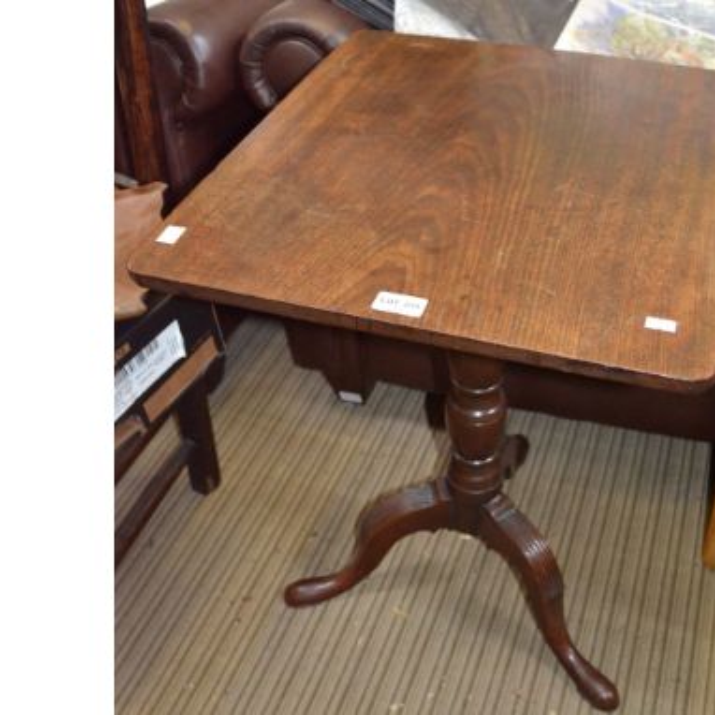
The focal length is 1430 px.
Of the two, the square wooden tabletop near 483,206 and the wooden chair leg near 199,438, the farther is the wooden chair leg.
